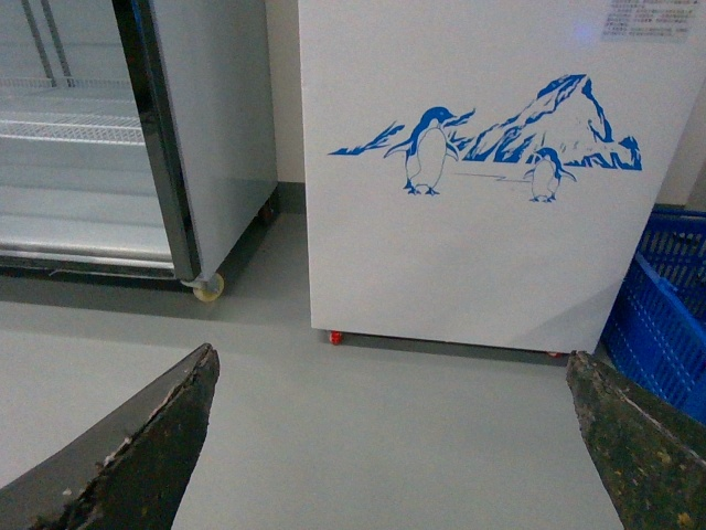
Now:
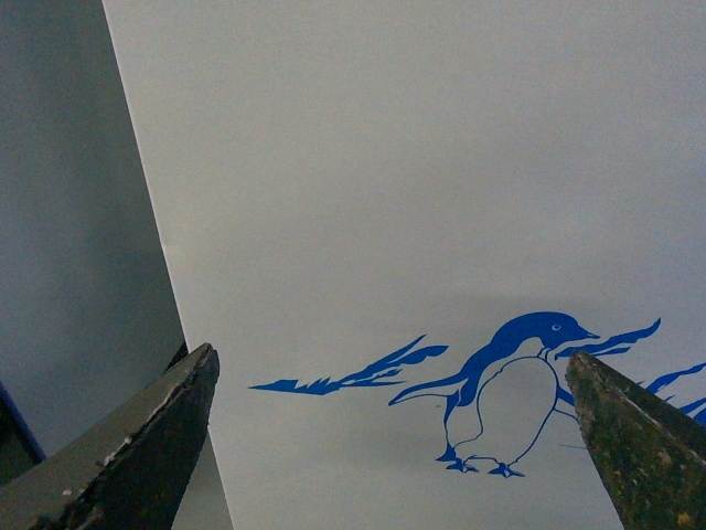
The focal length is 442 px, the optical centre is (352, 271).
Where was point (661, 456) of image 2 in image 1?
on the gripper
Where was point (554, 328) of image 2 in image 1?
moved
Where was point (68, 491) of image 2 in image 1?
on the gripper
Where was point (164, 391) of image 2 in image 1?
on the gripper
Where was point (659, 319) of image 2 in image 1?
moved
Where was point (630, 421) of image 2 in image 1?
on the gripper
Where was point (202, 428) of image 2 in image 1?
on the gripper
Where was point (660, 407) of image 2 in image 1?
on the gripper
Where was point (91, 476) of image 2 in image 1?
on the gripper
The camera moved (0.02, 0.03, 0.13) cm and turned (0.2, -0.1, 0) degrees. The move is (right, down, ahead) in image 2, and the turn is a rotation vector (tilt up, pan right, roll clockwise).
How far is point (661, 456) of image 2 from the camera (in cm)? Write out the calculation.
Same point in image 1: it moves with the camera, so can't triangulate
Estimated depth ≈ 7.4 cm
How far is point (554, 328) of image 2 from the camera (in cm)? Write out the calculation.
Same point in image 1: it moved, so can't triangulate
Estimated depth ≈ 21.3 cm
